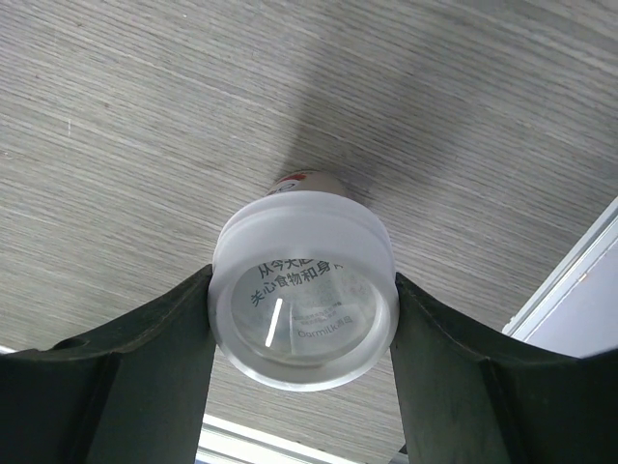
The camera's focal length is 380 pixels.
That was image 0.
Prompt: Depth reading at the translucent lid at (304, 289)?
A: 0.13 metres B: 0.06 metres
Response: A: 0.13 metres

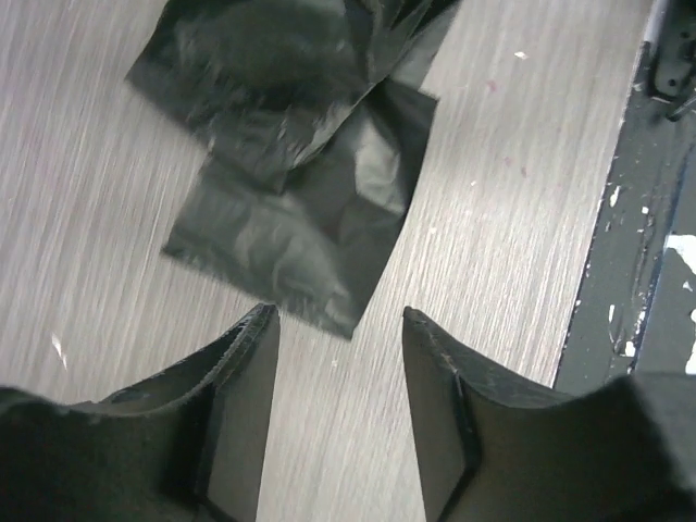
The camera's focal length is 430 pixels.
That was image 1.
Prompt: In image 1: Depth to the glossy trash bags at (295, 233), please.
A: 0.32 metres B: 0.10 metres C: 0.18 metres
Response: A: 0.32 metres

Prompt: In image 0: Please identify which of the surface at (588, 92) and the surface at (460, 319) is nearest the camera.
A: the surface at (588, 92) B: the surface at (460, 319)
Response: B: the surface at (460, 319)

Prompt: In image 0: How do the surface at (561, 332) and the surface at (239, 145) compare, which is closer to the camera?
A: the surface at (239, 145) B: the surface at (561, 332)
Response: A: the surface at (239, 145)

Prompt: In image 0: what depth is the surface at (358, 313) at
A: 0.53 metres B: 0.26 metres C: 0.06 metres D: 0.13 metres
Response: D: 0.13 metres

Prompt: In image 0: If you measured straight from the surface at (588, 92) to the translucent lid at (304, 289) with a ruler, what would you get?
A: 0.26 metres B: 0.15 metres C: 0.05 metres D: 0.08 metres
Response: B: 0.15 metres

